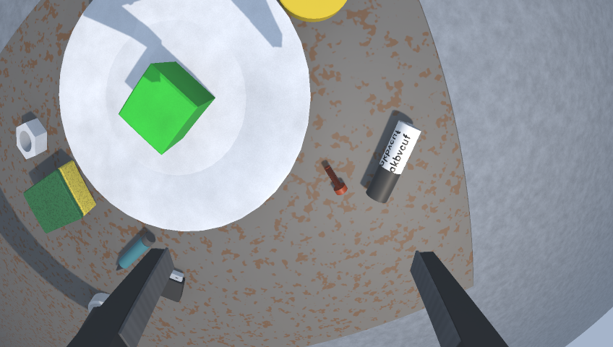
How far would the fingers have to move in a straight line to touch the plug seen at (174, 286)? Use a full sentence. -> Measured from the fingertips, the plug seen at (174, 286) is 26.7 cm away.
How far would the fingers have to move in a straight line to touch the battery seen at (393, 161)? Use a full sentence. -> Measured from the fingertips, the battery seen at (393, 161) is 16.4 cm away.
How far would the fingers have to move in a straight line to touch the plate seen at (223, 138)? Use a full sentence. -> Measured from the fingertips, the plate seen at (223, 138) is 16.8 cm away.
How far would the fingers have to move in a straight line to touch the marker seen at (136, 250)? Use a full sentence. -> Measured from the fingertips, the marker seen at (136, 250) is 25.7 cm away.
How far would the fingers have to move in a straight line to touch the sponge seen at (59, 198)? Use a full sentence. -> Measured from the fingertips, the sponge seen at (59, 198) is 28.3 cm away.
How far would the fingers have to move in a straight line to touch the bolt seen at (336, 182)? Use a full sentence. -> Measured from the fingertips, the bolt seen at (336, 182) is 16.3 cm away.
